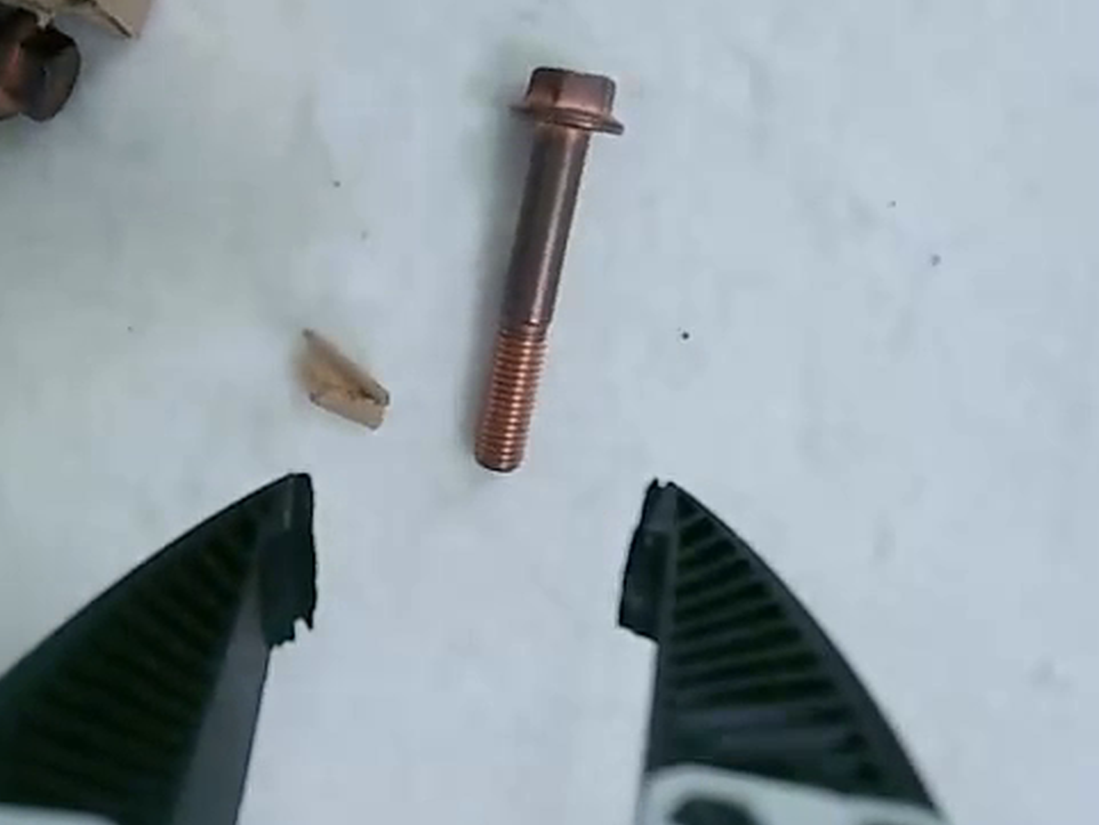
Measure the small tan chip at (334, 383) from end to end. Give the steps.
Actual size: about 2.1 cm
Opposite edges: (300, 352), (380, 424)
Size in pixels = sqrt((380 - 300)^2 + (424 - 352)^2) = 108 px
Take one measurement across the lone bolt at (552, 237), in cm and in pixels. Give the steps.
Actual size: about 6.7 cm
Opposite edges: (529, 429), (573, 69)
Size in pixels = sqrt((573 - 529)^2 + (429 - 69)^2) = 363 px
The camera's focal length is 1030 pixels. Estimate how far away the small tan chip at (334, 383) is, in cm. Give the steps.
Depth = focal length * actual size / size in pixels = 1030 * 2.1 / 108 = 20.0 cm
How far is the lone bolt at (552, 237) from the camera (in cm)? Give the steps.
Depth = focal length * actual size / size in pixels = 1030 * 6.7 / 363 = 19.0 cm
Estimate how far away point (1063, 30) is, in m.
0.196
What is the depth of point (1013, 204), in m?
0.201
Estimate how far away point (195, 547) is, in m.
0.115
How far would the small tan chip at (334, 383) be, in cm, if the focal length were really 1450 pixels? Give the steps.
Depth = focal length * actual size / size in pixels = 1450 * 2.1 / 108 = 28.2 cm
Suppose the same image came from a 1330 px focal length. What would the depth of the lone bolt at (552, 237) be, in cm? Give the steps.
Depth = focal length * actual size / size in pixels = 1330 * 6.7 / 363 = 24.5 cm
